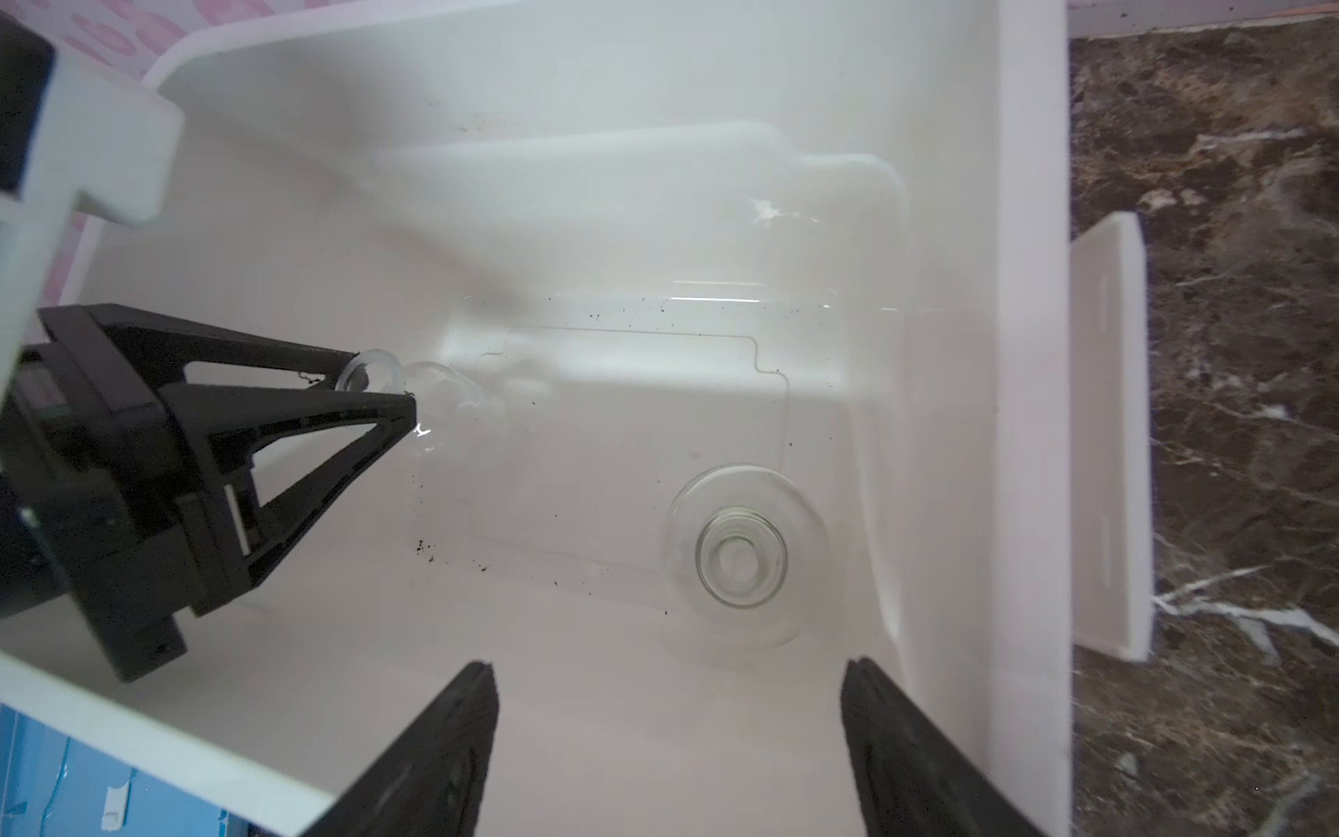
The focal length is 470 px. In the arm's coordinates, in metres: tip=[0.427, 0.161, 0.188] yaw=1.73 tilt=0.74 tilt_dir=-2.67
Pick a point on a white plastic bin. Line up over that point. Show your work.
White plastic bin: at (713, 222)
Going straight down, the gripper lands at: (745, 591)
Gap right in the image ~ -0.001 m
Gap up in the image ~ 0.165 m
Image right, in the arm's axes = (cos(yaw), sin(yaw)) = (cos(1.73), sin(1.73)) = (-0.159, 0.987)
Image up, in the arm's axes = (-sin(yaw), cos(yaw)) = (-0.987, -0.159)
Move = gap right * image right + gap up * image up = -0.001 * (-0.159, 0.987) + 0.165 * (-0.987, -0.159) = (-0.163, -0.027) m
Target = tip + move = (0.427, 0.161) + (-0.163, -0.027) = (0.264, 0.134) m
Length of the move = sqrt((-0.163)**2 + (-0.027)**2) = 0.165 m
Lined up already (within 0.02 m)? 0.165 >= 0.02, so no
